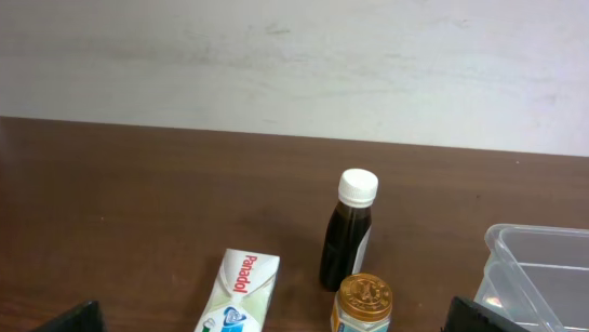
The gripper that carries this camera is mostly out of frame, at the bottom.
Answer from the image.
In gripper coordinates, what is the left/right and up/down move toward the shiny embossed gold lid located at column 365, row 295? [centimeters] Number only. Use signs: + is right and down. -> (6.6, 11.4)
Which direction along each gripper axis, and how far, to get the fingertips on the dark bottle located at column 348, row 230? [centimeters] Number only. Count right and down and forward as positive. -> (5.9, 8.7, 18.1)
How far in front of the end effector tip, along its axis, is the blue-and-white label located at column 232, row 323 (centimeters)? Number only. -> 12.0
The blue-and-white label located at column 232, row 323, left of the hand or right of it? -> left
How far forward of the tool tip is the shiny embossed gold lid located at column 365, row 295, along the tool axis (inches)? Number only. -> 5.2
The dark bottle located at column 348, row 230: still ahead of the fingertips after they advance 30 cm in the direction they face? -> No
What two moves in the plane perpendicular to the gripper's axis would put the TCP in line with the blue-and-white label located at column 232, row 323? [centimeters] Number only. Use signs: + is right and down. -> (-3.3, 12.9)
